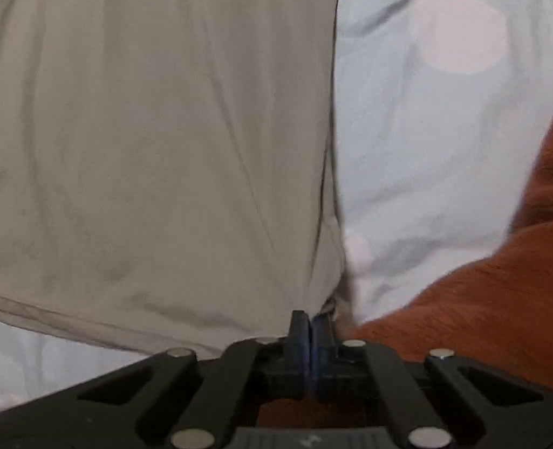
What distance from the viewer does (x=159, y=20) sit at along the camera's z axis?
0.273m

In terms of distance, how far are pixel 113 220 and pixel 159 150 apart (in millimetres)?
56

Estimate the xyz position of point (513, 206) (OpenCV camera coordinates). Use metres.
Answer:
(0.138, -0.011, 0.209)

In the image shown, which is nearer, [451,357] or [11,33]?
[451,357]

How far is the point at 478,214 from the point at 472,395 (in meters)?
0.173

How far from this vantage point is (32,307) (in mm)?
262

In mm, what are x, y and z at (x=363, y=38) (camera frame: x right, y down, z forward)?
(55, -122, 241)

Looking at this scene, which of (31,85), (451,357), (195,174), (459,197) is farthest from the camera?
(31,85)

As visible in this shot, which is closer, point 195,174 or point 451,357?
point 451,357

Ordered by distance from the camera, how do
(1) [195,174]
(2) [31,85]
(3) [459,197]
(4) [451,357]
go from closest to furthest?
(4) [451,357]
(3) [459,197]
(1) [195,174]
(2) [31,85]

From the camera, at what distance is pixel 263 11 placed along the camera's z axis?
0.257m

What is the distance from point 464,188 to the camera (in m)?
0.217

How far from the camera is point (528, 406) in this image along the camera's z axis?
0.056m

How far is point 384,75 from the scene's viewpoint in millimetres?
235

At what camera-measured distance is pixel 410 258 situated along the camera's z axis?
0.715 feet

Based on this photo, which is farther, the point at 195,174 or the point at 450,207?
the point at 195,174

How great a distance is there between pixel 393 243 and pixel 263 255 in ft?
0.242

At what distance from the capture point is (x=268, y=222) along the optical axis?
9.30 inches

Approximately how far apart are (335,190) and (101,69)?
201 millimetres

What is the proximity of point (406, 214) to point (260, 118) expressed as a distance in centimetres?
10.5

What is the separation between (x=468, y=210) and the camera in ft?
0.705

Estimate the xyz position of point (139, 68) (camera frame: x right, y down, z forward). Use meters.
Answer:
(-0.101, -0.112, 0.268)
